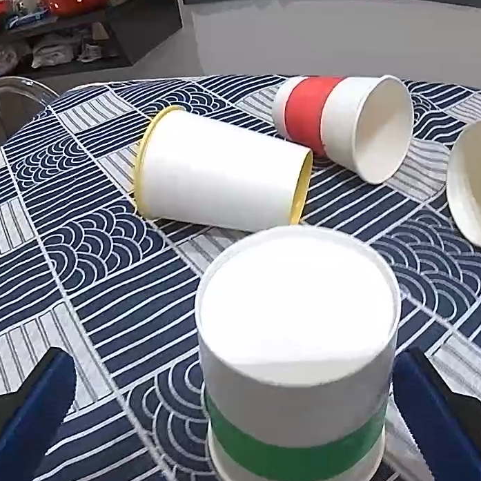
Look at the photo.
**Question:** Could you tell me the width of the yellow-rimmed cup at pixel (200, 168)? Give it in cm.
**Answer:** 5.9 cm

**Question:** Looking at this photo, what's the depth of the yellow-rimmed cup at pixel (200, 168)? Give it in cm.
**Answer:** 23.2 cm

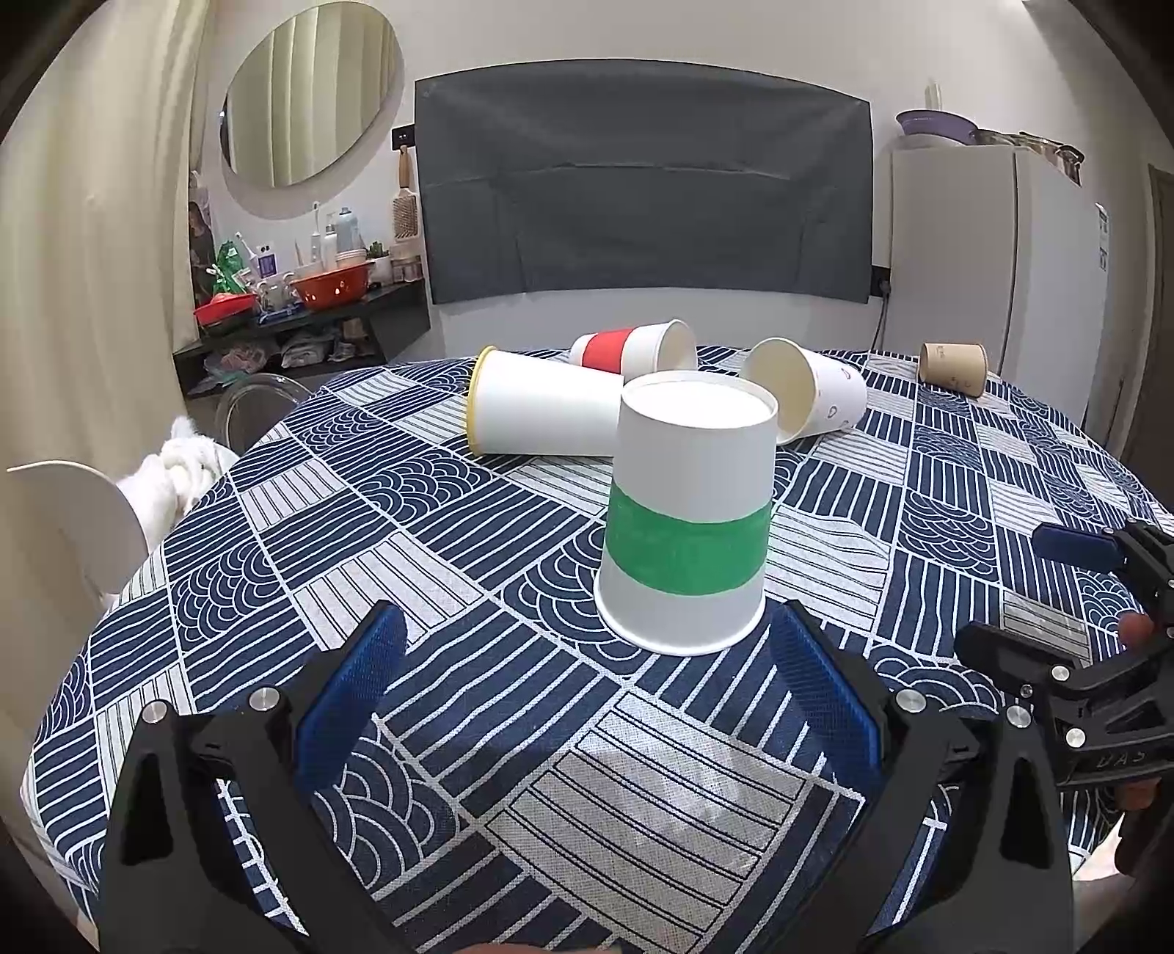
**Question:** Could you tell me the width of the white green-banded cup at pixel (679, 584)? Give it in cm.
**Answer:** 5.7 cm

**Question:** Looking at this photo, what's the depth of the brown cup at pixel (947, 365)? Give it in cm.
**Answer:** 41.3 cm

